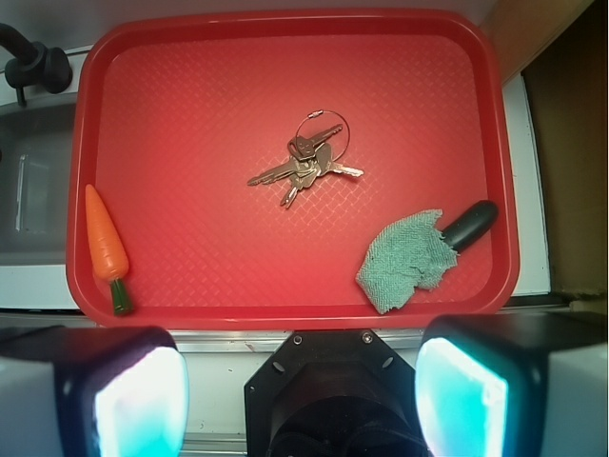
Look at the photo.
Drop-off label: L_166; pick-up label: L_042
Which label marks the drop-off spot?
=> The drop-off label is L_166.
Quick one: depth of pixel x=549, y=287? Roughly is fine.
=> 28 cm.
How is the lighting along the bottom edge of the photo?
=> Two bright bluish-white glows there are overexposed.
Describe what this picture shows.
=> Seen from above, a red tray holds a toy carrot, a bunch of keys and a dark object partly covered by a green cloth, with the gripper's glowing fingers at the bottom edge.
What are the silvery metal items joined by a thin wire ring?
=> A bunch of keys
What depth does the camera see pixel x=592, y=208 at? Roughly is fine.
=> Close to 23 cm.
